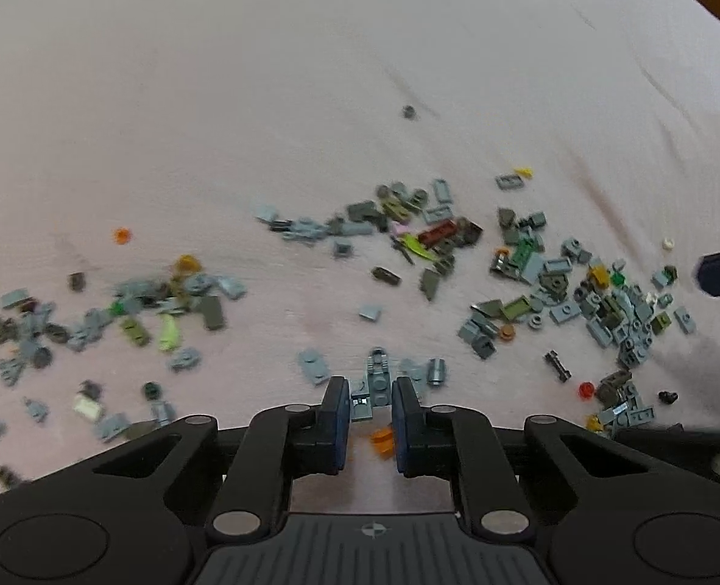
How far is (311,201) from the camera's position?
0.791 feet

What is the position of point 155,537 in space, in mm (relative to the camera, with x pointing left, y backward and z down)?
(29, -52, 34)

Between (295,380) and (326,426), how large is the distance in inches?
3.33

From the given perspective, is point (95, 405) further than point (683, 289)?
No

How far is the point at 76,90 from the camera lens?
296 millimetres

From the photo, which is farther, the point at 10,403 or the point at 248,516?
the point at 10,403

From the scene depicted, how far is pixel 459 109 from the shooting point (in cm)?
28.4

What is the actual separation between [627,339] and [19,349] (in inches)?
12.52

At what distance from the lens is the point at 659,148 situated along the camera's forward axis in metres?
0.29

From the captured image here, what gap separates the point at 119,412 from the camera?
0.603ft

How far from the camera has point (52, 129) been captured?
0.27 metres

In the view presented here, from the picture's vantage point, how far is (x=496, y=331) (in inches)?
8.17

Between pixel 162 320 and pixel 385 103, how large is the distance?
194 mm

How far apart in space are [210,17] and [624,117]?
0.37m

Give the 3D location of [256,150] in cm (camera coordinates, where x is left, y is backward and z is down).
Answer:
(6.2, -25.9, -8.5)

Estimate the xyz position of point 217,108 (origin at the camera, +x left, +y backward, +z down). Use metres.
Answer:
(0.096, -0.278, -0.123)

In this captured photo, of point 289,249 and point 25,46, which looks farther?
point 25,46

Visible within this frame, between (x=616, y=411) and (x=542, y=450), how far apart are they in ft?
0.44

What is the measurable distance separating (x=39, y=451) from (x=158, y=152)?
0.19 metres

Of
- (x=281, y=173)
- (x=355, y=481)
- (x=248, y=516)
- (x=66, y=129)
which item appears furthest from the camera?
(x=66, y=129)

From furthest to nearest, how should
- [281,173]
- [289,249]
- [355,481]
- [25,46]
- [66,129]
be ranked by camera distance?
1. [25,46]
2. [66,129]
3. [281,173]
4. [289,249]
5. [355,481]

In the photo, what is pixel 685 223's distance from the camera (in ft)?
0.83

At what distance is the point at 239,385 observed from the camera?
7.61 inches
